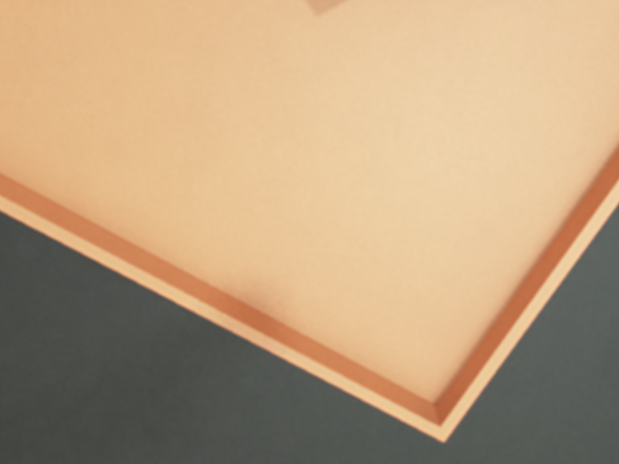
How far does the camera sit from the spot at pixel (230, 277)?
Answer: approximately 38.4 centimetres
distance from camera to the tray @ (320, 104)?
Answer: approximately 35.8 centimetres
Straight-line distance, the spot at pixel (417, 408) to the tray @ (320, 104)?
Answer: approximately 13.9 centimetres
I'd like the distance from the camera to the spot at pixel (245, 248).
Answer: approximately 37.9 centimetres
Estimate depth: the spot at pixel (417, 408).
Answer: approximately 38.4 centimetres
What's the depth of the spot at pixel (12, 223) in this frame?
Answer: approximately 38.5 centimetres
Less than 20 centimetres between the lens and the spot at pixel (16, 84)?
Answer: nope
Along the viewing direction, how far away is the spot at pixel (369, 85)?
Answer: approximately 35.5 centimetres
